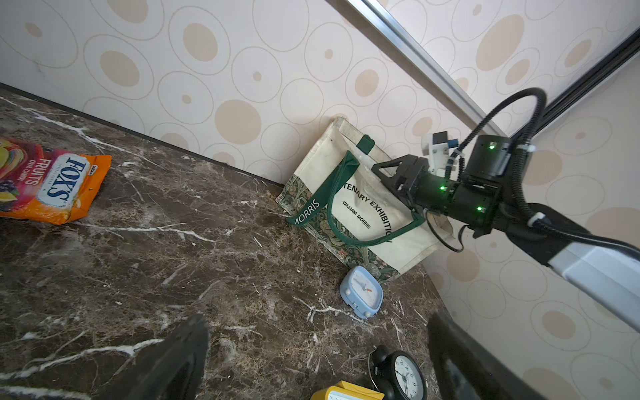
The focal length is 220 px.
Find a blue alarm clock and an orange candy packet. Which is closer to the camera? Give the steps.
Blue alarm clock: pixel (361, 291), depth ≈ 49.8 cm
Orange candy packet: pixel (56, 180), depth ≈ 30.2 cm
Comparison: 30.2 < 49.8
Closer to the camera: orange candy packet
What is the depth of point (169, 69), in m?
0.435
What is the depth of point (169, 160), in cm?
46.8
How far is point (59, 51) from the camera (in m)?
0.384
